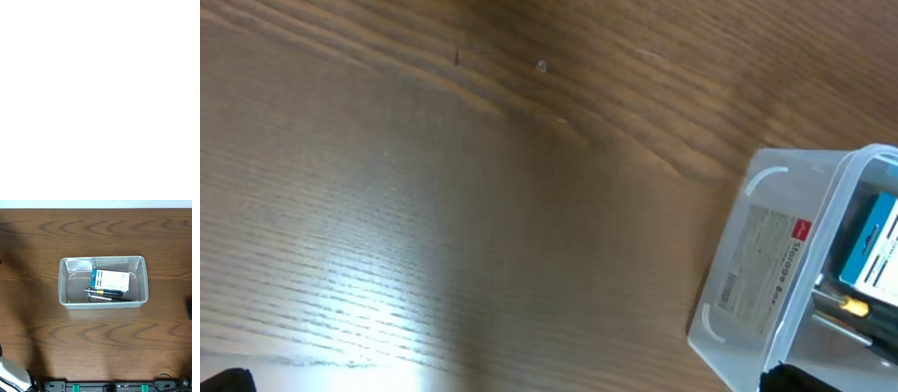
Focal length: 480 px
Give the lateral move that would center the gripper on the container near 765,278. With respect to the gripper tips, the lateral displacement of the container near 765,278 is 6.0 in to the right.
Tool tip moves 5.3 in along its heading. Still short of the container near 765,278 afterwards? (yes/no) Yes
